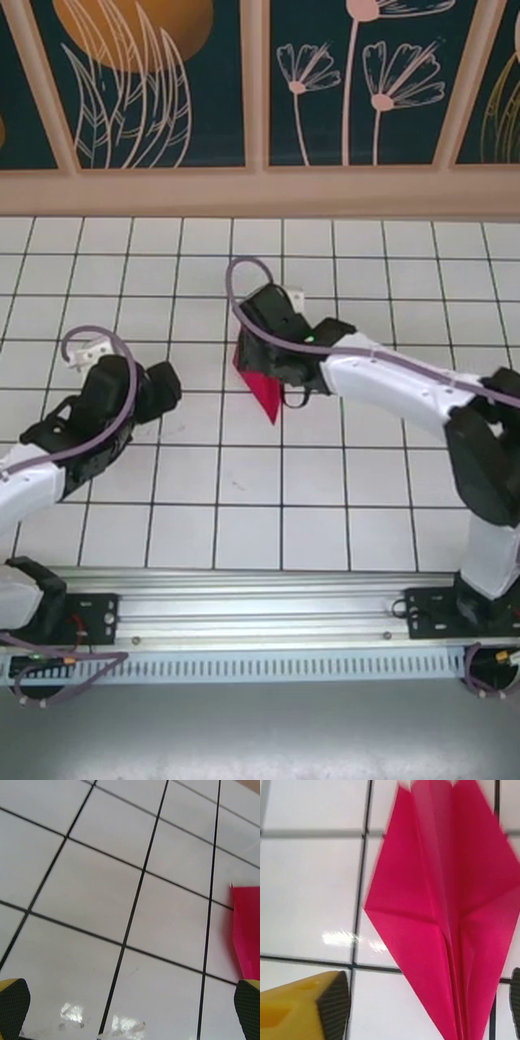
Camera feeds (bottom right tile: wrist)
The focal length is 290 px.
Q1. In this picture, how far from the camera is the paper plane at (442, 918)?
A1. Approximately 18.3cm.

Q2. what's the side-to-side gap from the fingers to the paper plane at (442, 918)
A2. Just about 1.0cm right.

